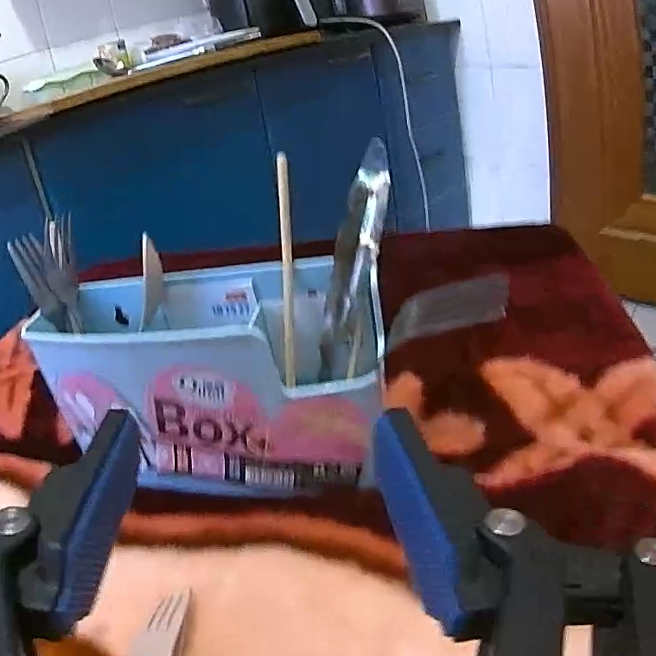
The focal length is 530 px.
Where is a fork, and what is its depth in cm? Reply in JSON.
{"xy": [154, 646], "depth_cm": 19.4}
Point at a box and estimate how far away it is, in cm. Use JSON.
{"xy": [216, 411], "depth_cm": 25.5}
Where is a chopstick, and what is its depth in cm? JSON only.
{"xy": [288, 275], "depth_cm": 27.6}
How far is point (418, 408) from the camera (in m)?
0.310
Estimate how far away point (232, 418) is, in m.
0.255
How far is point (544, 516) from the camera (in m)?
0.211
